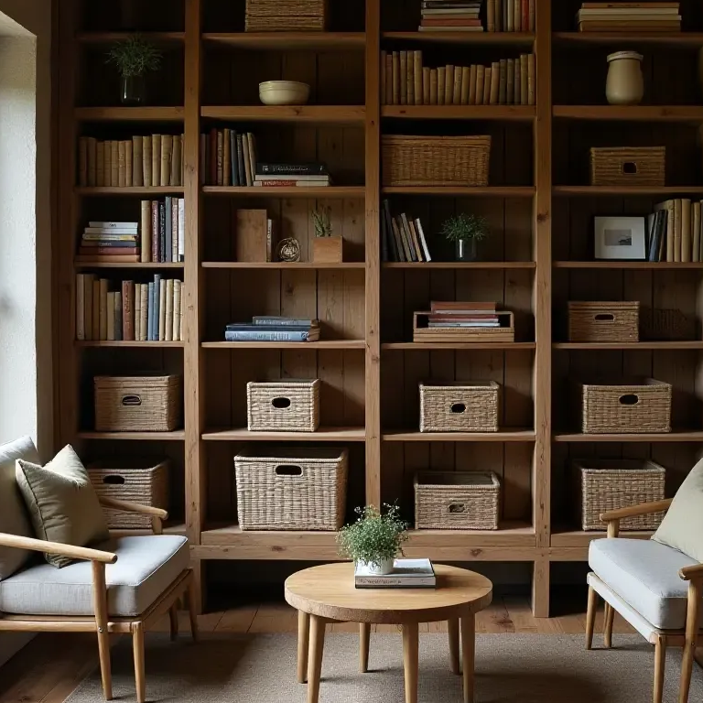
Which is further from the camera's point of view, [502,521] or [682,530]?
[502,521]

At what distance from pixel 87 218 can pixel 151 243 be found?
0.40 m

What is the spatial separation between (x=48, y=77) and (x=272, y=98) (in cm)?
97

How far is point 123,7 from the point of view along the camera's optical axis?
173 inches

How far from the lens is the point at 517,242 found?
4.59 meters

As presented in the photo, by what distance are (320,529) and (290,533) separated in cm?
14

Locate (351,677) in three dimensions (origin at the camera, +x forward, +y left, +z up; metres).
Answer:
(3.50, 0.00, -1.19)

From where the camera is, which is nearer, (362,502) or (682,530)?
(682,530)

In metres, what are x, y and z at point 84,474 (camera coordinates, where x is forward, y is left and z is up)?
(3.80, 1.04, -0.48)

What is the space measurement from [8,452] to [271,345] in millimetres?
1230

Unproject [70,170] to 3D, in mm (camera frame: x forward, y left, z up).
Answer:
(4332, 1246, 804)

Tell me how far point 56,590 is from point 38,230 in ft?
5.20

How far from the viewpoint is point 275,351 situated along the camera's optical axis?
4703 millimetres

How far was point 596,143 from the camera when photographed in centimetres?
457

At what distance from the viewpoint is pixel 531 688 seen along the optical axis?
3.39 metres

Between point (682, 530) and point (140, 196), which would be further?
point (140, 196)

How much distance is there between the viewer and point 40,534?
348 centimetres

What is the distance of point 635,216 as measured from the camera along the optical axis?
4.48 meters

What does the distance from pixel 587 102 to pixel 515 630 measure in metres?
2.48

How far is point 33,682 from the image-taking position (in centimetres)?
354

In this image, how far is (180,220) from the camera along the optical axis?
434cm
